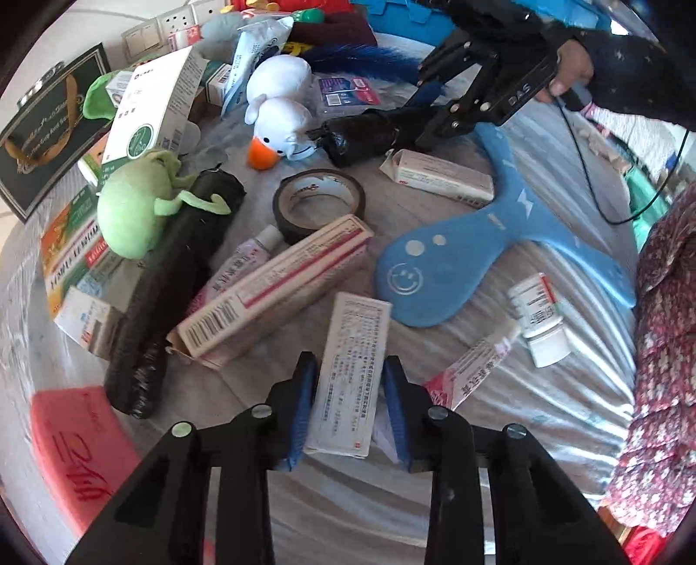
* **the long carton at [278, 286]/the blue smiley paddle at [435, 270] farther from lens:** the blue smiley paddle
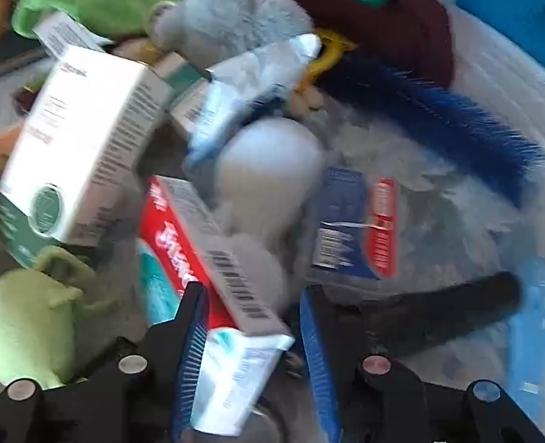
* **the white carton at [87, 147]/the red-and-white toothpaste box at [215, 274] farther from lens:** the white carton
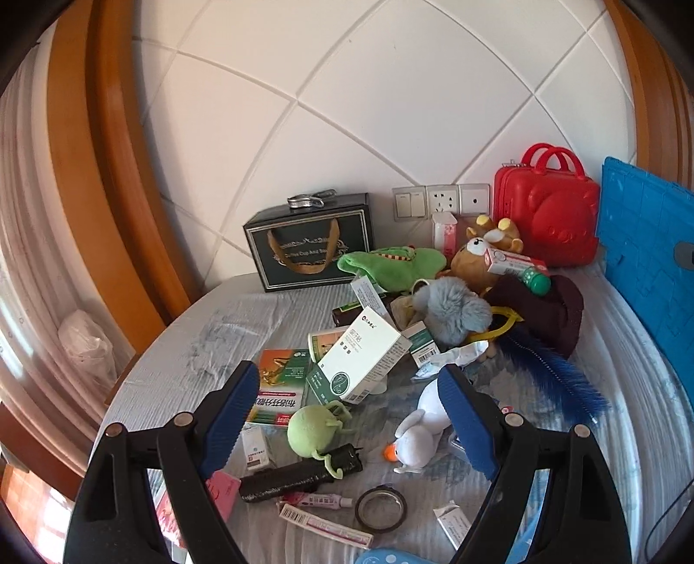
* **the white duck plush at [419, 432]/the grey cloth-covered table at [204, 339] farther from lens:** the grey cloth-covered table
